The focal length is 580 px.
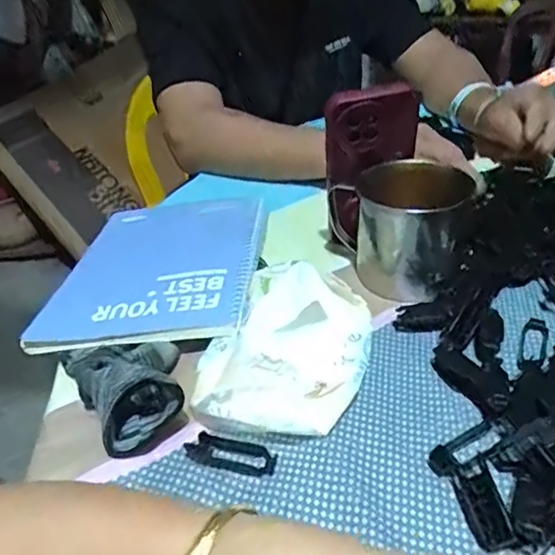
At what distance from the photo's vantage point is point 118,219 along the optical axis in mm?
645

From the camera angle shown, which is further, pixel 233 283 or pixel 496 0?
pixel 496 0

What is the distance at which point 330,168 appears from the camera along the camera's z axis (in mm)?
506

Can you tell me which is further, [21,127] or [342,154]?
[21,127]

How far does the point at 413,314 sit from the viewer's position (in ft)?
1.484

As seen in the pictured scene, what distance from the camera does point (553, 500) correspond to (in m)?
0.297

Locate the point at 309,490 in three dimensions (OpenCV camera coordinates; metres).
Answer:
(0.019, 0.123, 0.333)

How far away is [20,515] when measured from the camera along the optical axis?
0.855 ft

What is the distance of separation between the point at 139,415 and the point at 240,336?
3.41 inches

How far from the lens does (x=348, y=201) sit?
0.517 m

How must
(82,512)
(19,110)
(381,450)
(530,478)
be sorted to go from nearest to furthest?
(82,512)
(530,478)
(381,450)
(19,110)

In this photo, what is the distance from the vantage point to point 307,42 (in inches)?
42.65

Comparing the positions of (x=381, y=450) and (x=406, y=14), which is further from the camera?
(x=406, y=14)

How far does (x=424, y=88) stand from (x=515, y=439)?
72.5 cm

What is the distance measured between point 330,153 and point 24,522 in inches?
14.08

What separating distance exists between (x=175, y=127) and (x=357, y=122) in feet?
1.573

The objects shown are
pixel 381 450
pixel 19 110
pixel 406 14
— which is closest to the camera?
pixel 381 450

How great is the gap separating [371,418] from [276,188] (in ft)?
1.247

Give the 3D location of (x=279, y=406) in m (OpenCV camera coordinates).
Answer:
(0.001, 0.081, 0.360)

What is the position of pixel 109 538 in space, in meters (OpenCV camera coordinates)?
(-0.073, 0.114, 0.252)

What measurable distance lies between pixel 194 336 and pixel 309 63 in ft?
2.731

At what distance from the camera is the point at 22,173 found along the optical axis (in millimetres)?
2603

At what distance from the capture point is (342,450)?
13.83 inches
